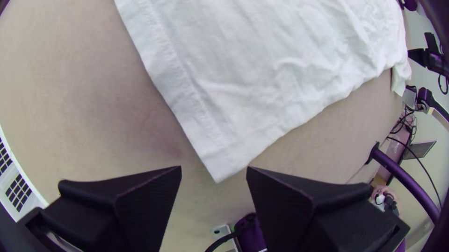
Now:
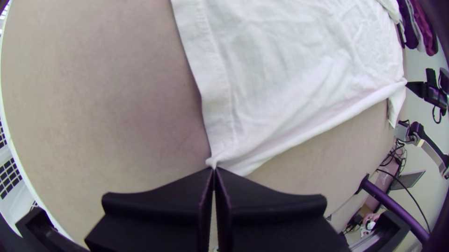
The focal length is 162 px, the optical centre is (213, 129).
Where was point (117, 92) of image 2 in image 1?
[78, 85]
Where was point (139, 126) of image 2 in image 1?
[102, 113]
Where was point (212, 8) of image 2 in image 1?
out of view
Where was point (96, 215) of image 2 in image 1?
hidden
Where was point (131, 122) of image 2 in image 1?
[95, 110]
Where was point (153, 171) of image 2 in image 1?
[125, 155]
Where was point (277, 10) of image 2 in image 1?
out of view
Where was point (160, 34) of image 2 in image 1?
[104, 21]
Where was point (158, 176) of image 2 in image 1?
[131, 159]
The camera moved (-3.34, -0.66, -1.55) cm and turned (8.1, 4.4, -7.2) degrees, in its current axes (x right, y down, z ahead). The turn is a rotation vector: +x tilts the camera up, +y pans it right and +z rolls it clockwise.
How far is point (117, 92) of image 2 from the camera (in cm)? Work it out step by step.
Same point in image 1: (78, 85)
Lens distortion: too large to triangulate
Depth ≈ 9.6 cm
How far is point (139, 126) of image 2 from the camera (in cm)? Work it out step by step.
Same point in image 1: (102, 113)
Lens distortion: too large to triangulate
Depth ≈ 10.7 cm
